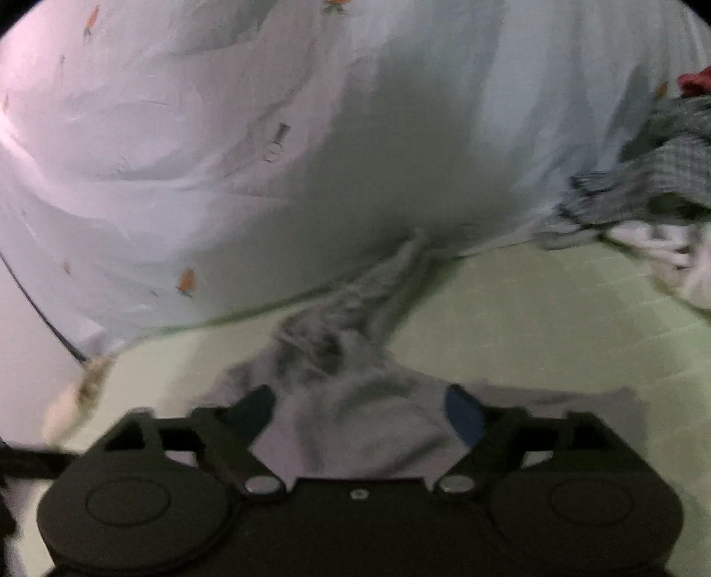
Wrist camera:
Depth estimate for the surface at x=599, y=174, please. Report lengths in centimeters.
33.8
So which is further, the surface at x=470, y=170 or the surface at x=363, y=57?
surface at x=470, y=170
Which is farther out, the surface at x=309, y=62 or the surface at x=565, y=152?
surface at x=565, y=152
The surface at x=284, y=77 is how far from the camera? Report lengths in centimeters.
30.5
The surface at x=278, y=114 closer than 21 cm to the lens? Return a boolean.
False
